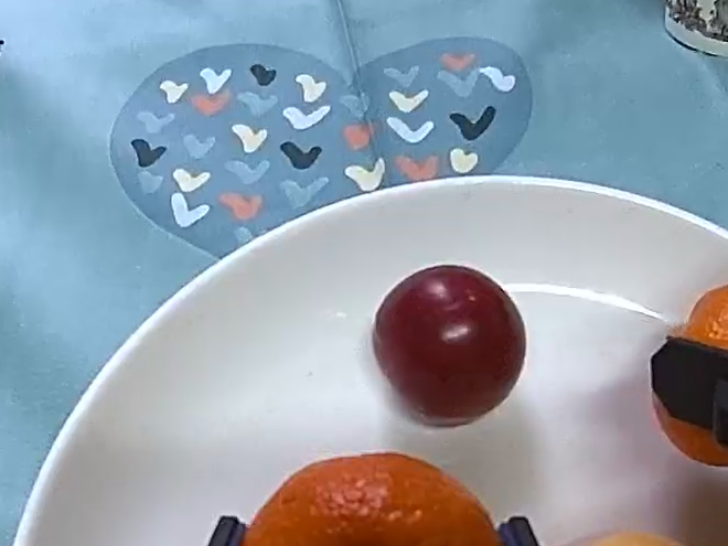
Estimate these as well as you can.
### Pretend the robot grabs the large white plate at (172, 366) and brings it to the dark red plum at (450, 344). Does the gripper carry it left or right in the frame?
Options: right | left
right

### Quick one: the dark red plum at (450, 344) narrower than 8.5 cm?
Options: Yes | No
Yes

